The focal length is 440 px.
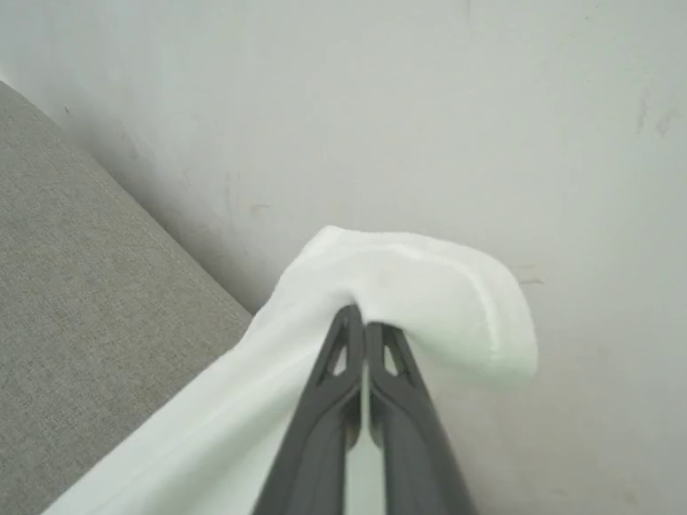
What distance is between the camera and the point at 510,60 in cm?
18.6

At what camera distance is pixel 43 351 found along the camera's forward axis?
0.26 meters

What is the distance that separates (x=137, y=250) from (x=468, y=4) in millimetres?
267

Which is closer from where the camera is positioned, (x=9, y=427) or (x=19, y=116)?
(x=9, y=427)

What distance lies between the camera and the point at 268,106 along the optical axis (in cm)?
29.4

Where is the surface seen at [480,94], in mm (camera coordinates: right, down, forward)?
(64, -76, 202)

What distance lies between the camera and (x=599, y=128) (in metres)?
0.18

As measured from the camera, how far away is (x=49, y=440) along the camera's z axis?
0.758 feet

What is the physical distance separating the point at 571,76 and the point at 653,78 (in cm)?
3.0

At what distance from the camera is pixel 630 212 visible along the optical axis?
18.5 cm

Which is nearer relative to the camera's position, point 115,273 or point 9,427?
point 9,427

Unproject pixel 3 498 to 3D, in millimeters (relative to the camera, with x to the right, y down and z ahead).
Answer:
(-162, 115, 209)

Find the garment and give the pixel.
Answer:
[424, 290]

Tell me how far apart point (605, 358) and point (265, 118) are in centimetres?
25.7

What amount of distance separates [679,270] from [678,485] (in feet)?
0.49

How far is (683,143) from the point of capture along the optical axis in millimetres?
160

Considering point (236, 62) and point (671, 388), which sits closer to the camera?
point (671, 388)

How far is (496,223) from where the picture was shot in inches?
9.08

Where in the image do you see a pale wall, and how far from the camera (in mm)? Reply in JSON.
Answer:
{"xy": [600, 167], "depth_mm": 184}
